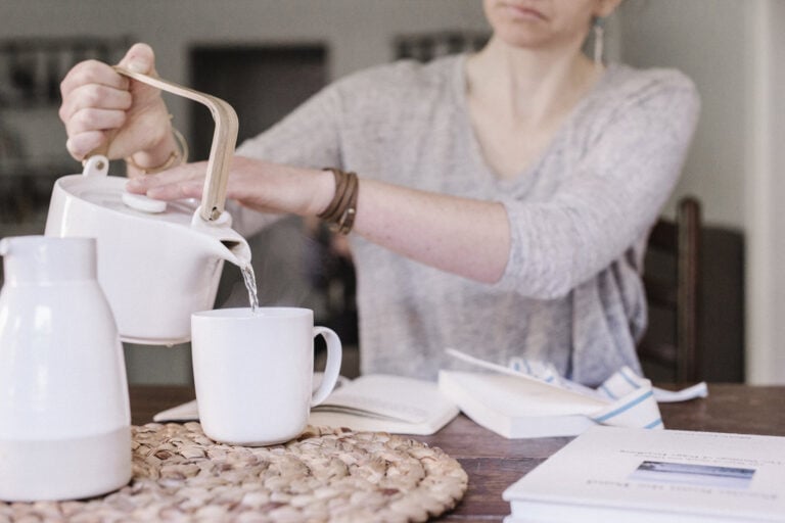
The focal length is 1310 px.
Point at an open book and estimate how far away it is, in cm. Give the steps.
Pixel: (368, 407)
Endpoints: (153, 417), (454, 405)
Size in pixels = sqrt((454 - 153)^2 + (417 - 405)^2) = 301 px
True size: about 24.5 cm
Distance = focal length * true size / size in pixels = 1310 * 24.5 / 301 = 106.6 cm
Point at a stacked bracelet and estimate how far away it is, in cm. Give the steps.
Pixel: (342, 202)
Endpoints: (338, 232), (347, 173)
Size in pixels = sqrt((347 - 338)^2 + (232 - 173)^2) = 60 px
True size: about 5.2 cm
Distance = focal length * true size / size in pixels = 1310 * 5.2 / 60 = 113.5 cm
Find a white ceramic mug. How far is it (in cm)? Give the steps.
Pixel: (259, 372)
Endpoints: (199, 419), (325, 327)
Size in pixels = sqrt((325 - 199)^2 + (419 - 327)^2) = 156 px
True size: about 10.7 cm
Distance = focal length * true size / size in pixels = 1310 * 10.7 / 156 = 89.9 cm
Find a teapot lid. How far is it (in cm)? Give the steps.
Pixel: (121, 197)
Endpoints: (63, 177), (192, 218)
Size in pixels = sqrt((192 - 63)^2 + (218 - 177)^2) = 135 px
True size: about 10.0 cm
Distance = focal length * true size / size in pixels = 1310 * 10.0 / 135 = 97.0 cm
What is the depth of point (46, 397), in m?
0.774
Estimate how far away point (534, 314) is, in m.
1.480
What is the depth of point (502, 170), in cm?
150.4
